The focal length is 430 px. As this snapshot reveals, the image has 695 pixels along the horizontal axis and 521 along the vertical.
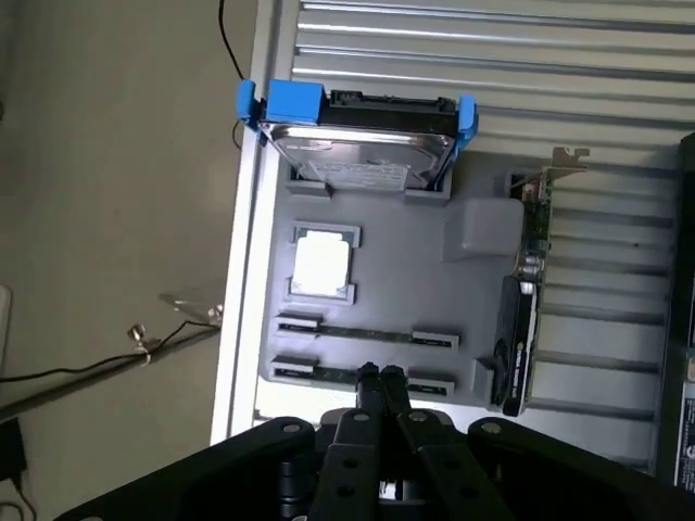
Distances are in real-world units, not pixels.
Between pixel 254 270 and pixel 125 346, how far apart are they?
1.105 metres

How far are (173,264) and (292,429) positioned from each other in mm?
1267

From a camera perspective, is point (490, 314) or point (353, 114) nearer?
point (353, 114)

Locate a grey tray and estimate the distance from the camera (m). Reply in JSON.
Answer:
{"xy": [413, 232], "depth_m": 0.350}

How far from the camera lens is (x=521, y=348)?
0.893 ft

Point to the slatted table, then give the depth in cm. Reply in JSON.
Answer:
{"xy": [489, 45], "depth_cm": 35.7}

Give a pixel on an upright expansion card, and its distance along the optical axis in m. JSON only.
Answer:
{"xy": [521, 338], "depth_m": 0.272}

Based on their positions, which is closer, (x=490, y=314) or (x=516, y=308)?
(x=516, y=308)

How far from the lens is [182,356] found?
4.177 feet

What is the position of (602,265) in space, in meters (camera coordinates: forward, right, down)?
(0.346, 0.209, 0.000)

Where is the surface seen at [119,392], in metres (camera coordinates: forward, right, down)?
(1.290, -0.690, 0.387)

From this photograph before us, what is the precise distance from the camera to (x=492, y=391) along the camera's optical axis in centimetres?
30.6

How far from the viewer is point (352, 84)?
1.203 feet

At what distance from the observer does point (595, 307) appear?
0.347 metres

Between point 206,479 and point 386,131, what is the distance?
0.562 ft

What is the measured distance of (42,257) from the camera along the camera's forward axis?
4.313ft

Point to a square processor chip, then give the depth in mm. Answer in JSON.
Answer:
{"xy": [323, 264], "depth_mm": 342}

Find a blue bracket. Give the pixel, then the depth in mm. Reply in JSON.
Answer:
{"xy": [294, 102], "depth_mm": 206}

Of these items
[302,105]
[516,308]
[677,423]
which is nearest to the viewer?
[302,105]

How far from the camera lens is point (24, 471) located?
1318 millimetres

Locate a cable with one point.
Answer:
(77, 370)

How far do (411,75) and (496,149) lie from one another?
0.096 m

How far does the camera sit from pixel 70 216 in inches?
51.53
